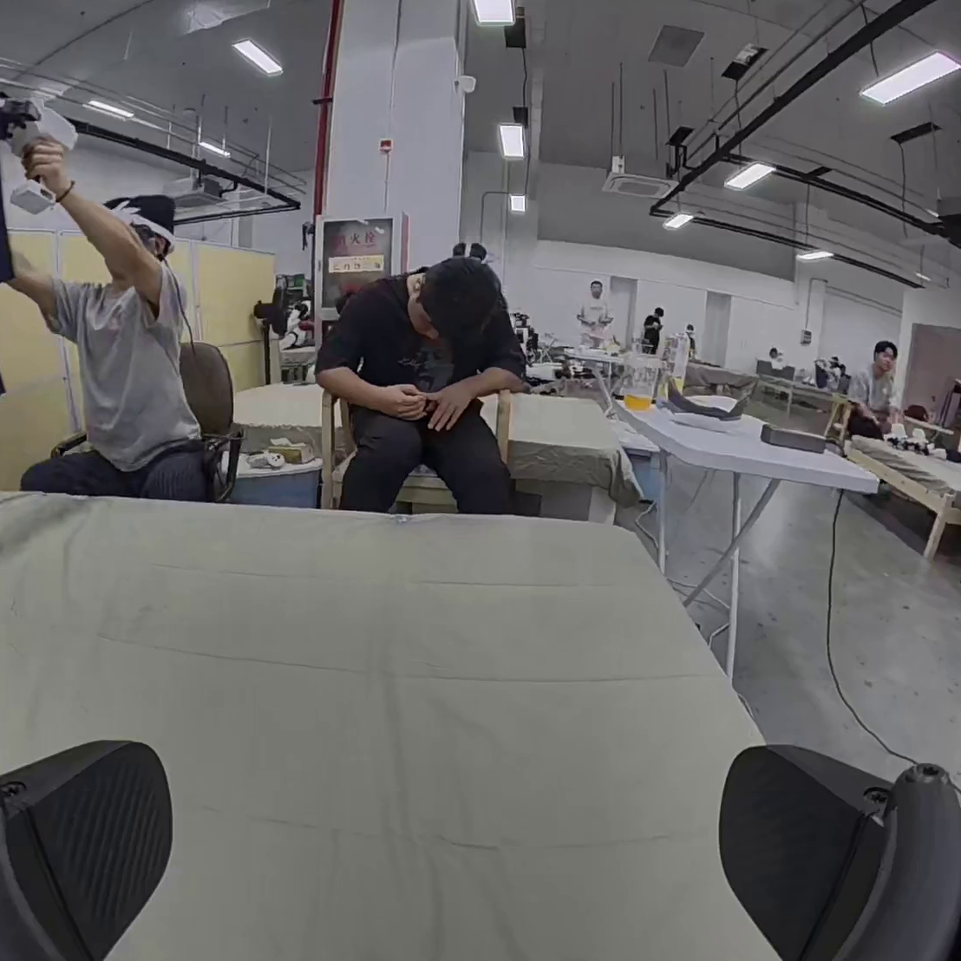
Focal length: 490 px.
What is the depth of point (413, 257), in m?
3.583
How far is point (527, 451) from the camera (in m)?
1.723
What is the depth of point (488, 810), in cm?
39.2
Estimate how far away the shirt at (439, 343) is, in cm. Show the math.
Physical span ~ 57.0 cm
Edge pixels: (338, 318), (525, 365)
Apparent span = sqrt((525 - 338)**2 + (365 - 318)**2) = 193 px
Distance = focal length * physical span / apparent span = 490 * 57.0 / 193 = 144.7 cm
